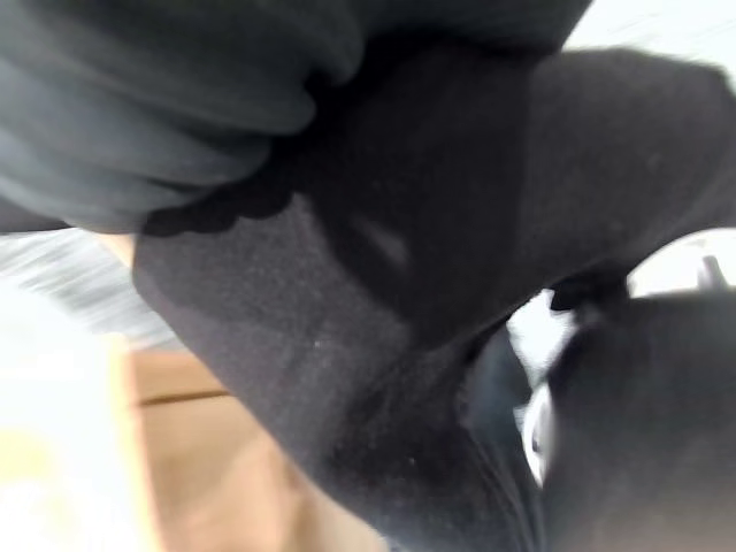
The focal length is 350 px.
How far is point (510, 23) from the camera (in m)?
0.068
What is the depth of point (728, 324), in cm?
9.1
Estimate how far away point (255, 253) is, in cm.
6.9
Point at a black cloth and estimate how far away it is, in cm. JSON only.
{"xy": [466, 178], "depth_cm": 6.9}
